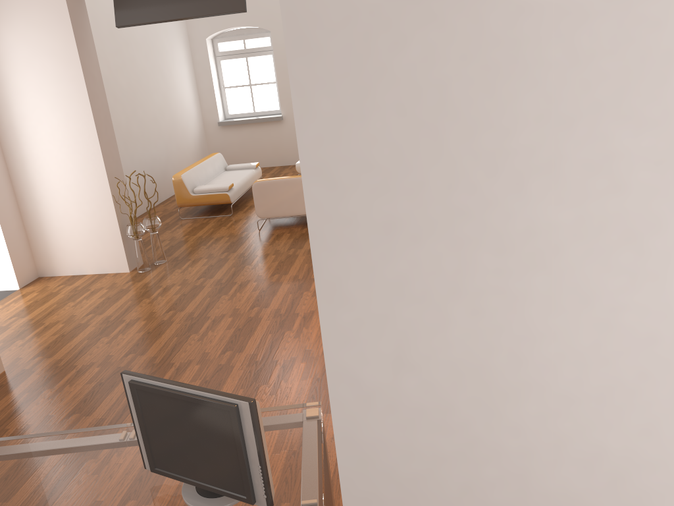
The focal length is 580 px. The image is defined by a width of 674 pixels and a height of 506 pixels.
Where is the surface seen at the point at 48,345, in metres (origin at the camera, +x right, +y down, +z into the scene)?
(-2.43, 0.78, 4.92)

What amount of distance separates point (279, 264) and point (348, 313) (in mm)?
5309

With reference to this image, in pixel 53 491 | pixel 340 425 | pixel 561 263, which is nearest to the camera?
pixel 561 263

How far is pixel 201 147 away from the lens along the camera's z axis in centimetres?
1174

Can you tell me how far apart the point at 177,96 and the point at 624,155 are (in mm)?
10817

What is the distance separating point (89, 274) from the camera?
6.61 metres

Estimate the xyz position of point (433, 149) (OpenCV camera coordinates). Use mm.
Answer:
(143, -154, 867)

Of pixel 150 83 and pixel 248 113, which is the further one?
pixel 248 113

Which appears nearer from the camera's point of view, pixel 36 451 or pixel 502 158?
pixel 502 158

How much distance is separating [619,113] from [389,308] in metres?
0.45

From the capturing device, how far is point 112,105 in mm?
8499

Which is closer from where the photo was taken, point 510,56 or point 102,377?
point 510,56

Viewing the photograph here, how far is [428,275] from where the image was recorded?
93 centimetres

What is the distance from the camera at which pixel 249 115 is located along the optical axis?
12.1 metres

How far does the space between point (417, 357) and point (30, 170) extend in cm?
639

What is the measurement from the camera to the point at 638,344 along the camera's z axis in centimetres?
93

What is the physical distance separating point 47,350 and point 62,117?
8.36 feet

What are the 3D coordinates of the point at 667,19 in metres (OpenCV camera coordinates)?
(0.44, -0.31, 0.77)

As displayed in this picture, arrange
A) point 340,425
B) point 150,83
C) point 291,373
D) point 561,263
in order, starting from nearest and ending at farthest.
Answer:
1. point 561,263
2. point 340,425
3. point 291,373
4. point 150,83

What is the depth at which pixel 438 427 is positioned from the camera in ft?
3.37

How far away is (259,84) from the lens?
1185 centimetres

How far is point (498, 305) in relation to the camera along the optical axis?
0.94 meters

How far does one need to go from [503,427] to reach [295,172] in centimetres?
1034
